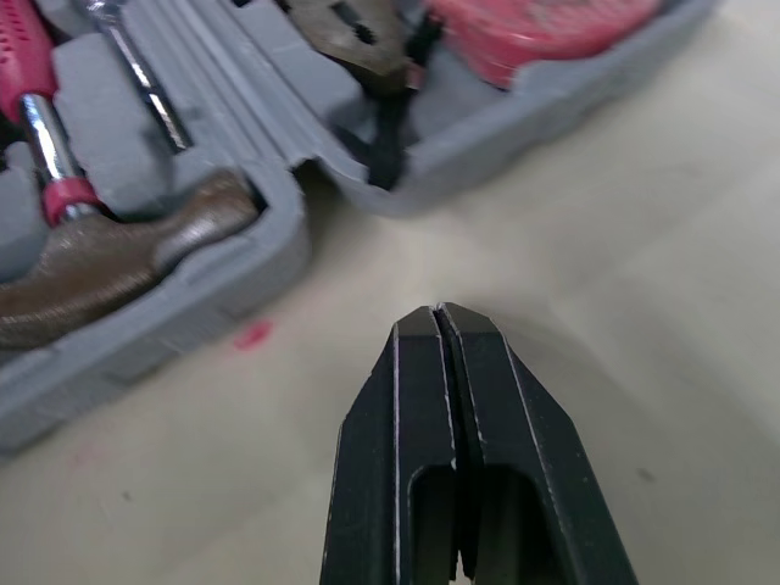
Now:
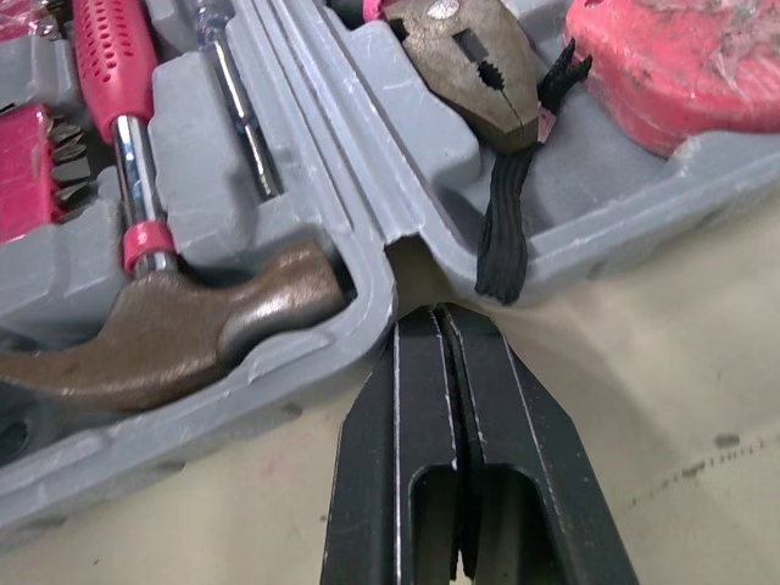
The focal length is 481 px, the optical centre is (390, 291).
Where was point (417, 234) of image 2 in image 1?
[316, 156]
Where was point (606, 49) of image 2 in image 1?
[452, 7]
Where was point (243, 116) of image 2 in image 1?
[147, 85]
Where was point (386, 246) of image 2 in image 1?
[290, 167]
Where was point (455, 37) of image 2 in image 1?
[332, 7]
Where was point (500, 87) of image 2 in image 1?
[373, 42]
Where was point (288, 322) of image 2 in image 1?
[212, 235]
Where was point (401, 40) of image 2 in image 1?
[287, 12]
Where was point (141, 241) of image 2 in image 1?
[63, 194]
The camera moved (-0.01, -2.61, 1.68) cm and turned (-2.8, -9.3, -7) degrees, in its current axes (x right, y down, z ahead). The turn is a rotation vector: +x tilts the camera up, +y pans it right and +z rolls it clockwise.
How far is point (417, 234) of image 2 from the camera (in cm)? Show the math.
Same point in image 1: (316, 156)
Lens distortion: small
Corrected for the turn = (316, 156) rotated by (2.8, 9.3, 7) degrees = (412, 128)
Parallax in y = 128 - 234 = -106 px
Pixels from centre = 128 - 291 = -163 px
Depth = (focal length × move down - pixels from centre × move ahead) / parallax = (481 × (-2.61) - (-163) × 1.68) / (-106) = (-1255.41 - (-273.84)) / (-106) = -981.57 / (-106) = 9.3 cm
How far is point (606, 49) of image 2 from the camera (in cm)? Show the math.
Same point in image 1: (452, 7)
Lens distortion: small
Corrected for the turn = (452, 7) rotated by (2.8, 9.3, 7) degrees = (576, -23)
Parallax in y = -23 - 49 = -72 px
Pixels from centre = -23 - 291 = -314 px
Depth = (focal length × move down - pixels from centre × move ahead) / parallax = (481 × (-2.61) - (-314) × 1.68) / (-72) = (-1255.41 - (-527.52)) / (-72) = -727.89 / (-72) = 10.1 cm
